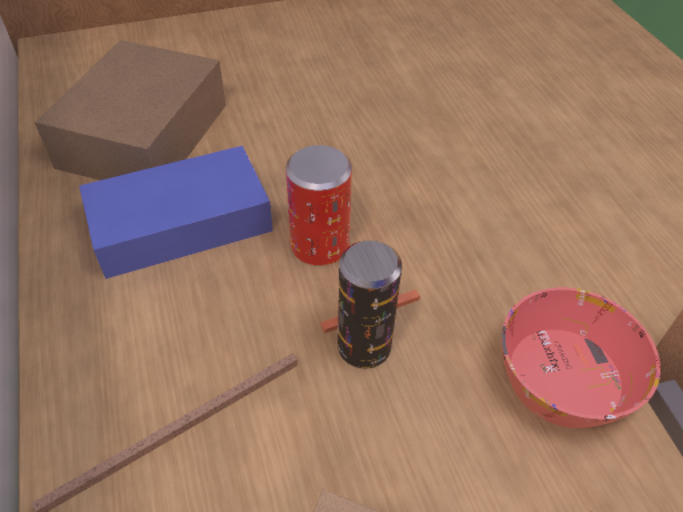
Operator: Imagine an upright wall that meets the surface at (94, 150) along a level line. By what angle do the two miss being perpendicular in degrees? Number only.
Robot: 90
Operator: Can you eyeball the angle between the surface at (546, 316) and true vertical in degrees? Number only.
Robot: 20
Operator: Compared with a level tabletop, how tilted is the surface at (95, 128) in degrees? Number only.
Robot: 1
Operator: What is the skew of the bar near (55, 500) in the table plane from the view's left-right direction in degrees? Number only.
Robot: 35
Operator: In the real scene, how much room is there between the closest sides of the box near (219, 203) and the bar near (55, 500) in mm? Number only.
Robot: 170
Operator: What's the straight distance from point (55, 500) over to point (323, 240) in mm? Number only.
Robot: 339
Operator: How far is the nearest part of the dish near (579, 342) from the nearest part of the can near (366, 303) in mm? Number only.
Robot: 99
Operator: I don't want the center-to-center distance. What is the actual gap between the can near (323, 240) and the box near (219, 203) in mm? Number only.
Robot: 26
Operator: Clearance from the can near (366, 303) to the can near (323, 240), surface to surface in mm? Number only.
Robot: 84
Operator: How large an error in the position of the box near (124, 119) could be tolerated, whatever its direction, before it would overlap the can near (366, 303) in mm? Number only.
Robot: 297
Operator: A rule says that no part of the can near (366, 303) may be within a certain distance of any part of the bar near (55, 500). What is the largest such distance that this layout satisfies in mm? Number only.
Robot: 42
